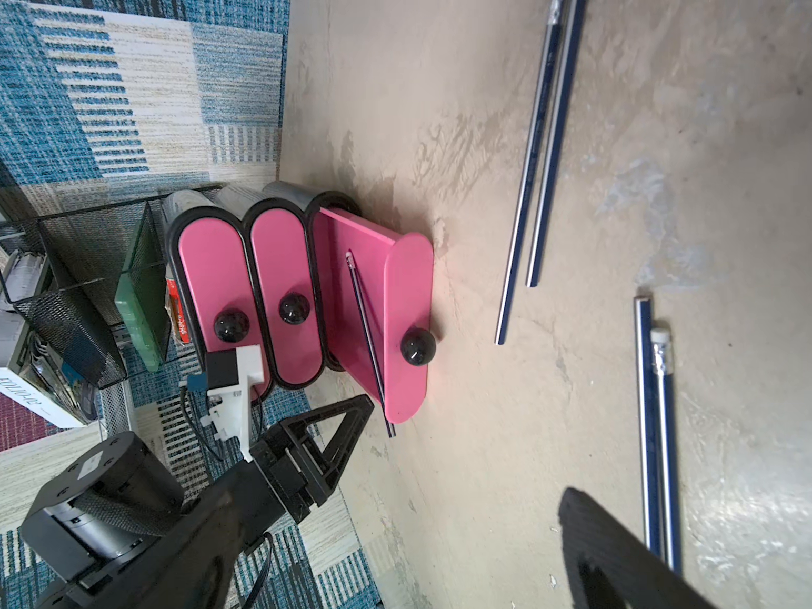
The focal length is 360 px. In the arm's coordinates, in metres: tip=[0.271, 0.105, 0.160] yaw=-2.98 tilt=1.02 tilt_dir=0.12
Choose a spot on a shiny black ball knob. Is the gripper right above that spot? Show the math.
Shiny black ball knob: pixel (419, 345)
Going straight down, the gripper lands at: (667, 359)
Error right in the picture ≈ -0.160 m
Error up in the picture ≈ -0.062 m (measured parallel to the ground, though from here the point appears above the landing spot)
Picture right, in the arm's axes = (cos(yaw), sin(yaw)) = (cos(-2.98), sin(-2.98)) = (-0.987, -0.161)
Picture up, in the arm's axes = (-sin(yaw), cos(yaw)) = (0.161, -0.987)
Move = error right * picture right + error up * picture up = -0.160 * (-0.987, -0.161) + (-0.062) * (0.161, -0.987) = (0.148, 0.087) m
Goal = tip + move = (0.271, 0.105) + (0.148, 0.087) = (0.419, 0.192) m
Length of the move = sqrt(0.148^2 + 0.087^2) = 0.172 m
Lined up (within 0.02 m)? 0.172 >= 0.02, so no
